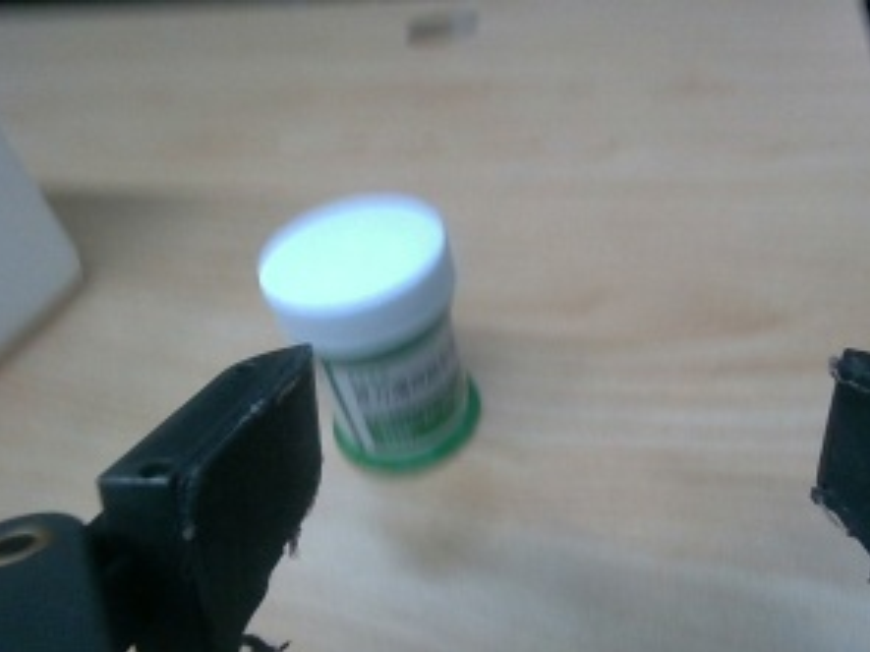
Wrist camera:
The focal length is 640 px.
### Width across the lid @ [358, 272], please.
around 3.8 centimetres

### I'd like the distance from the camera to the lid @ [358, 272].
around 13.1 centimetres

